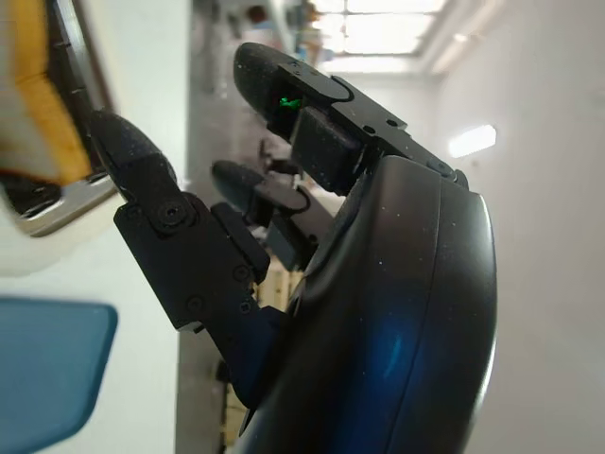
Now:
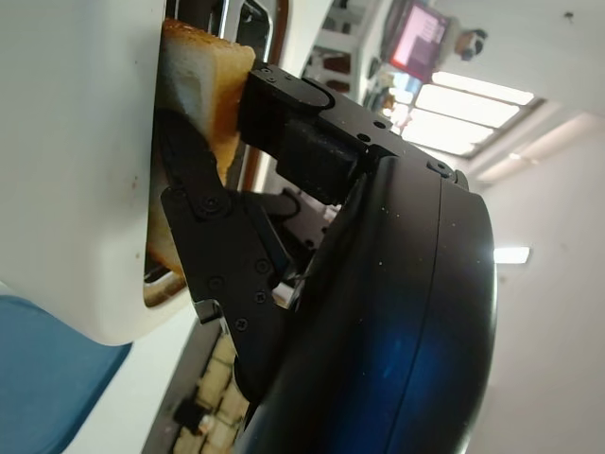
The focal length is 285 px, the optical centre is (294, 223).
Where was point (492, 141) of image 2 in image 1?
[435, 28]
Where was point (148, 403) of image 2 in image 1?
[165, 363]
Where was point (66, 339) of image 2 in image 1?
[42, 321]
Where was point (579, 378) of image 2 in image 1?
[558, 231]
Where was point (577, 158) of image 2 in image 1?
[519, 21]
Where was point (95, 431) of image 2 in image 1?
[118, 397]
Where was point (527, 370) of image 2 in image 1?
[511, 238]
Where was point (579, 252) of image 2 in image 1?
[538, 115]
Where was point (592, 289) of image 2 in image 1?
[555, 147]
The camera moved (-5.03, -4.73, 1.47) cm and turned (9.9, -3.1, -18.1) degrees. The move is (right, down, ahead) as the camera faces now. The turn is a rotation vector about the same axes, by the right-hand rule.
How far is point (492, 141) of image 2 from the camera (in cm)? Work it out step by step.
Match in image 1: (435, 28)
Lens distortion: small
Corrected for the turn = (435, 28) rotated by (-9.9, 3.1, 18.1) degrees = (486, 139)
Shift in x = 486 - 492 = -6 px, too small to triangulate
Estimated depth ≈ 362.3 cm
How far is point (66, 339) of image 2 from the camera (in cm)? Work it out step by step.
Match in image 1: (42, 321)
Lens distortion: small
Corrected for the turn = (42, 321) rotated by (-9.9, 3.1, 18.1) degrees = (31, 289)
Shift in y = 289 - 339 = -50 px
Pixels from centre = 289 - 223 = 66 px
Depth = (focal length * move down - pixels from centre * move ahead) / shift = (285 * (-4.73) - 66 * 1.47) / (-50) = (-1348.05 - 97.02) / (-50) = -1445.07 / (-50) = 28.9 cm
